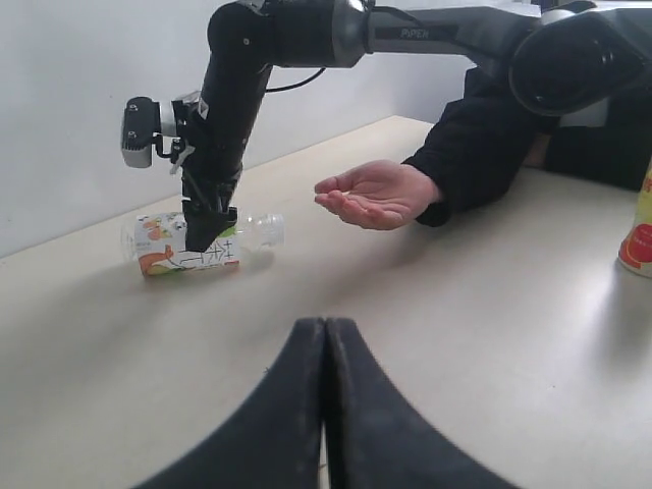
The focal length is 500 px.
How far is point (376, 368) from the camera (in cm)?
9.0
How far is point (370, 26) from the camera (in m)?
0.409
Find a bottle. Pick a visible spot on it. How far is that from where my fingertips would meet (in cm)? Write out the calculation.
Where the fingertips would meet: at (331, 355), depth ~ 12.0 cm
Bottle: at (153, 239), depth ~ 54.9 cm
Ahead = object depth - fingertip depth = 54.9 - 12.0 = 42.9 cm
Right of the fingertips ~ -18.8 cm
Down from the fingertips ~ -1.2 cm
Total distance = sqrt(ahead**2 + right**2 + down**2) = sqrt(42.9**2 + (-18.8)**2 + (-1.2)**2) = 46.9 cm
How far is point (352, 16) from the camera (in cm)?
39.9
